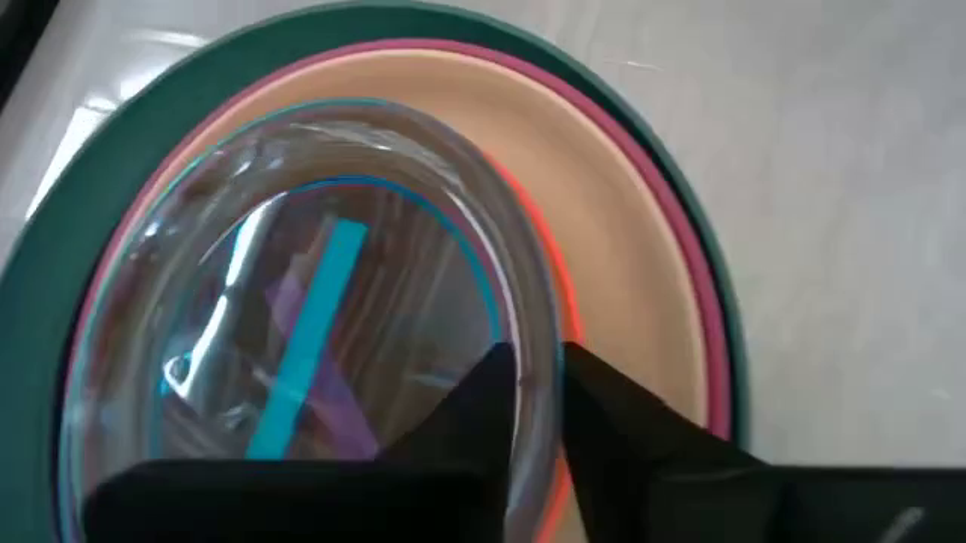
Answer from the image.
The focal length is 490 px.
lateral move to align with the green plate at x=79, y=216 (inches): left by 6
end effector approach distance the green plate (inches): 3
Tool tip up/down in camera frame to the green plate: up
